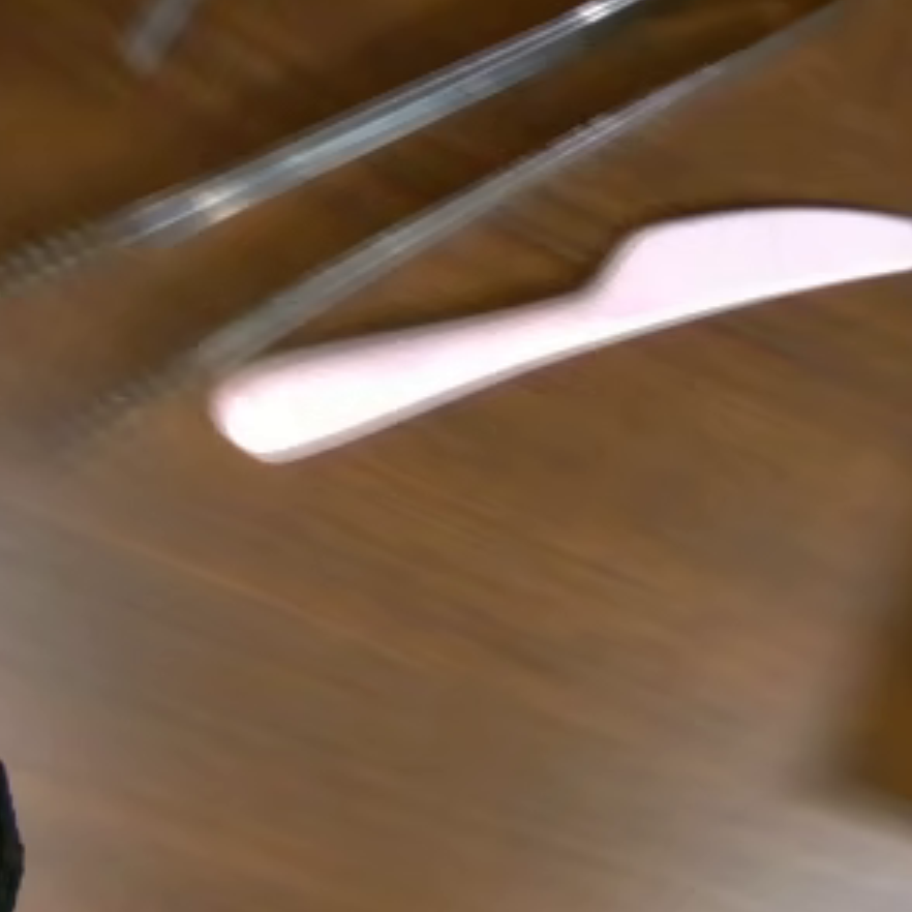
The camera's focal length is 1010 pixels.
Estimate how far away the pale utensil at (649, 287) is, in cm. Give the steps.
Real size ~ 17.1 cm
Edges: (215, 421), (891, 214)
Apparent size = sqrt((891 - 215)**2 + (421 - 214)**2) = 707 px
Distance = focal length * real size / apparent size = 1010 * 17.1 / 707 = 24.4 cm
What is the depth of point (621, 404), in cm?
24.8
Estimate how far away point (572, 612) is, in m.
0.258
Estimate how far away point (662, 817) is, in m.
0.268
